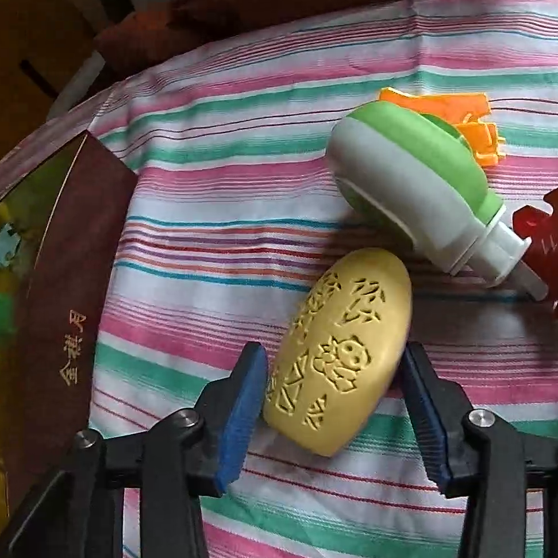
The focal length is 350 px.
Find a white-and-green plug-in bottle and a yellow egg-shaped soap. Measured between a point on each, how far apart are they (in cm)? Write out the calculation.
White-and-green plug-in bottle: at (415, 195), depth: about 10.4 cm
Yellow egg-shaped soap: at (341, 356), depth: about 10.1 cm
Gap across the image: about 5.3 cm
Depth gap = 10.4 - 10.1 = 0.3 cm
Straight-line distance = sqrt(gap across the image^2 + depth gap^2) = sqrt(5.3^2 + 0.3^2) = 5.3 cm
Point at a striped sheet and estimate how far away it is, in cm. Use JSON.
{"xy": [542, 45], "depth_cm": 17.2}
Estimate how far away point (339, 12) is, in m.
0.245
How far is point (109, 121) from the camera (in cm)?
30.2
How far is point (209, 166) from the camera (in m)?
0.205
